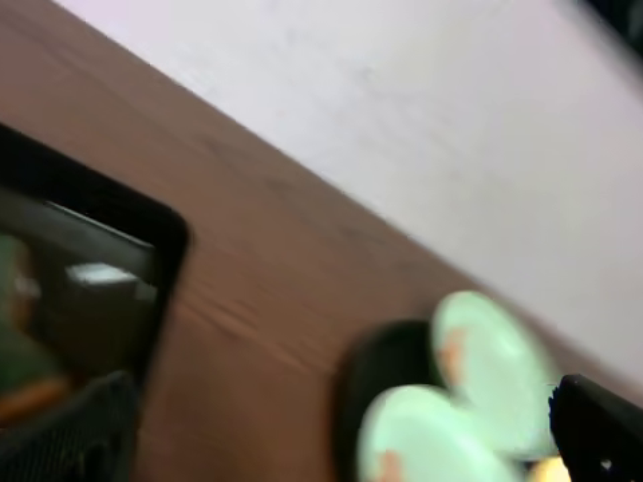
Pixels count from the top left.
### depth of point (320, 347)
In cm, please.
Around 36.8 centimetres.

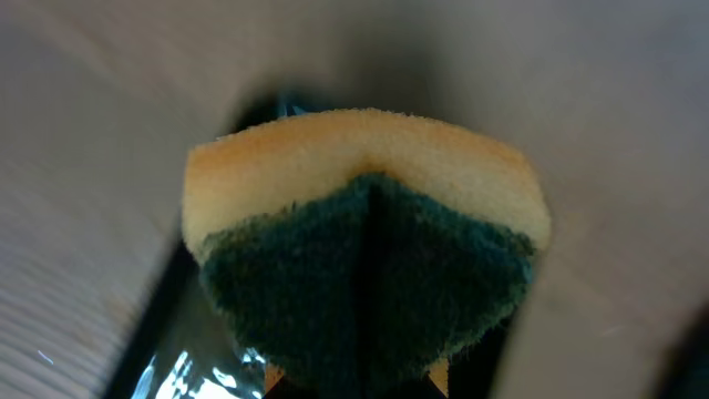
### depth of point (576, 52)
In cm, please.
Around 28.0 centimetres.

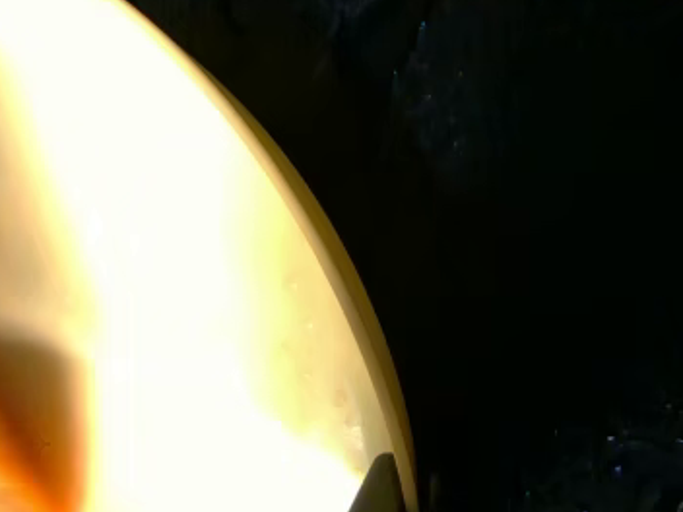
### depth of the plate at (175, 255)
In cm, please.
Around 11.6 centimetres.

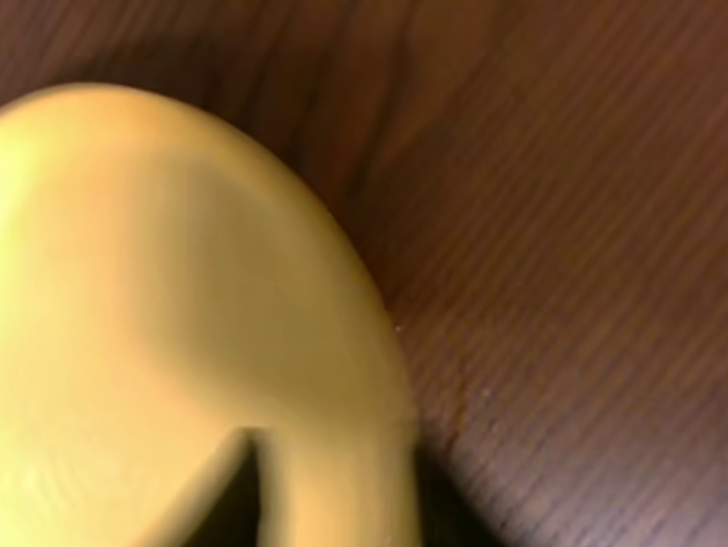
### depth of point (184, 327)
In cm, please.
Around 16.2 centimetres.

